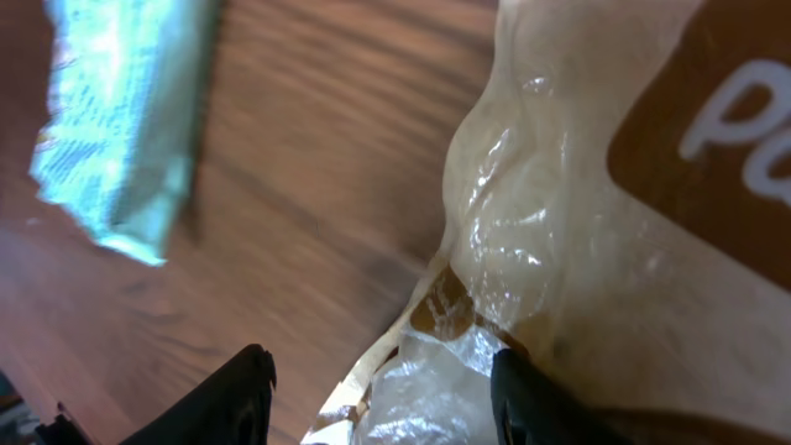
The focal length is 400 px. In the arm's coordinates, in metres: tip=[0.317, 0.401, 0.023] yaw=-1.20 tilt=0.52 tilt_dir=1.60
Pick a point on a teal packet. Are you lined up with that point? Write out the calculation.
Teal packet: pixel (111, 168)
Spot straight below the gripper: (429, 325)
Gap right in the image ≈ -0.116 m
Gap up in the image ≈ 0.039 m
Image right, in the arm's axes = (cos(yaw), sin(yaw)) = (cos(-1.20), sin(-1.20)) = (0.362, -0.932)
Image up, in the arm's axes = (-sin(yaw), cos(yaw)) = (0.932, 0.362)
Move = gap right * image right + gap up * image up = -0.116 * (0.362, -0.932) + 0.039 * (0.932, 0.362) = (-0.006, 0.122) m
Goal = tip + move = (0.317, 0.401) + (-0.006, 0.122) = (0.311, 0.523) m
Length of the move = sqrt((-0.006)^2 + 0.122^2) = 0.122 m
Lined up (within 0.02 m)? 0.122 >= 0.02, so no
